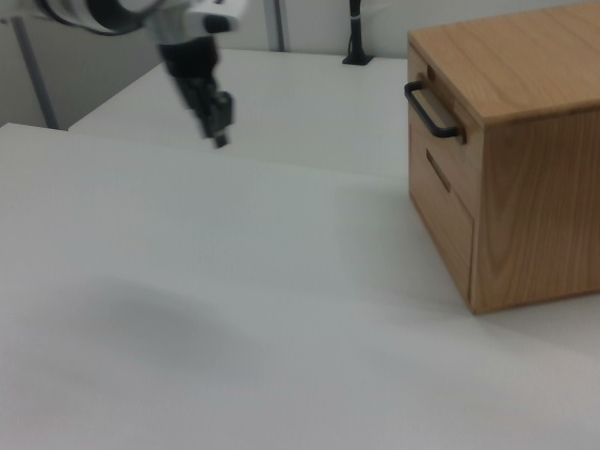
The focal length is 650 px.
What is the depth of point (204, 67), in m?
0.827
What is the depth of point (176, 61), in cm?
81.6
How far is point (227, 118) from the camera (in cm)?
88.1
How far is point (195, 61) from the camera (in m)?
0.817
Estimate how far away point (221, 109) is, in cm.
84.1
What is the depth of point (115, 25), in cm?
69.8
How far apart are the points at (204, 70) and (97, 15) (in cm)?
18.1
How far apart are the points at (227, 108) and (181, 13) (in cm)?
14.0
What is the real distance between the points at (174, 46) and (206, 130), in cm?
16.2
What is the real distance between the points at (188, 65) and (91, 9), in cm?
16.9
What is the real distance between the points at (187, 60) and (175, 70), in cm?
2.4
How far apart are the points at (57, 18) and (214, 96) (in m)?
0.213
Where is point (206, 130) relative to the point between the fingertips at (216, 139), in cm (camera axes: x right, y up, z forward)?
-1.6, 1.2, 0.0
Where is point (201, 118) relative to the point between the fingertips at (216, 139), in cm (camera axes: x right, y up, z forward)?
-2.0, 2.8, -1.4
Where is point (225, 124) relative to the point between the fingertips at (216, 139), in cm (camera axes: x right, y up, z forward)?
1.6, 1.5, -6.3
